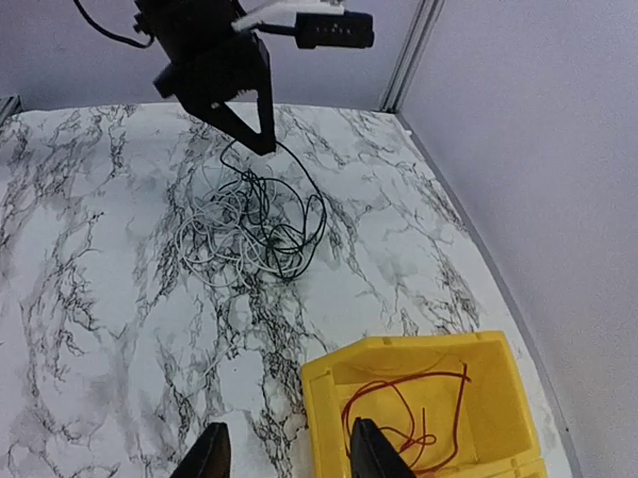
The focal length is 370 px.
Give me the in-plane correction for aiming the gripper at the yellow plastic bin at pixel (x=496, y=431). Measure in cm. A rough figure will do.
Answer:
18 centimeters right, 17 centimeters down
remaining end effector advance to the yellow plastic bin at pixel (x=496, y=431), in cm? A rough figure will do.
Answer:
10 centimeters
